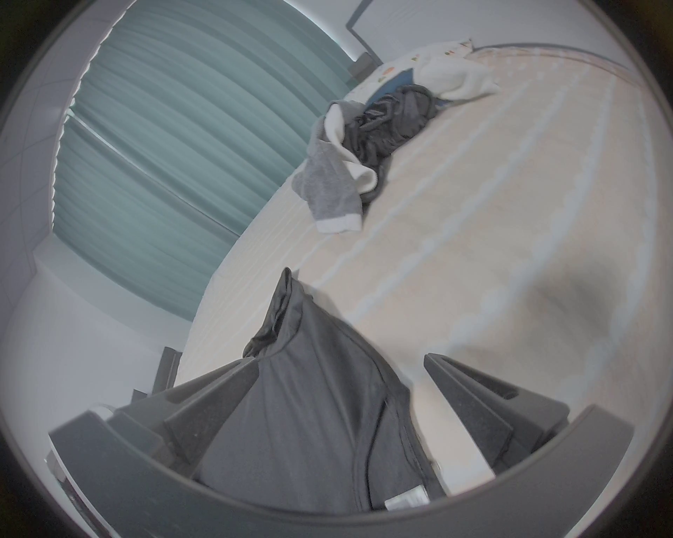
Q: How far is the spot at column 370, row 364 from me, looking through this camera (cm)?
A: 13.4
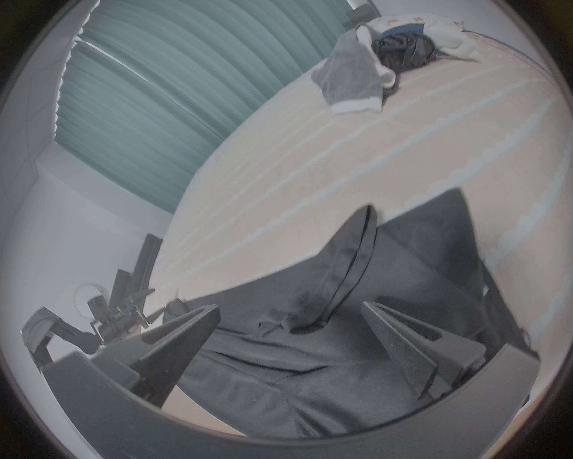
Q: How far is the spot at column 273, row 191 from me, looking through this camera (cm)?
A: 27.4
